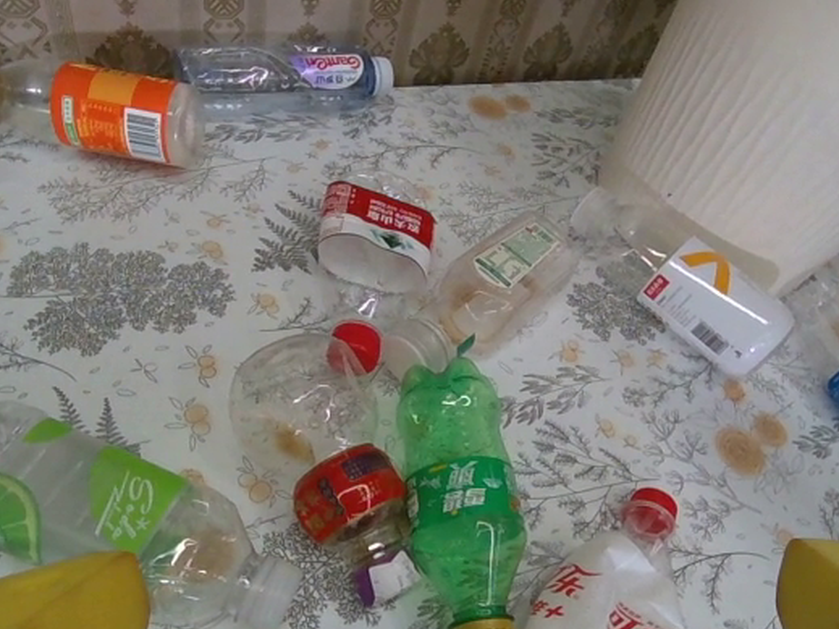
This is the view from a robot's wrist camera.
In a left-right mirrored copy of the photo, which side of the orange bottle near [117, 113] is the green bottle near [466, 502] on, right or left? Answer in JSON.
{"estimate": "left"}
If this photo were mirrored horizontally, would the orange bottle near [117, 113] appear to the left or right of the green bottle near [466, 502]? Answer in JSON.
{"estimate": "right"}
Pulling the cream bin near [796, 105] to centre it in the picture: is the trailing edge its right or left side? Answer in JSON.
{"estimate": "right"}
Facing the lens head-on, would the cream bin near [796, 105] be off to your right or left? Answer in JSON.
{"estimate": "left"}
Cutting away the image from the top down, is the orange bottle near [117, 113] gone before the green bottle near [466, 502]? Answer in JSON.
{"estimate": "yes"}
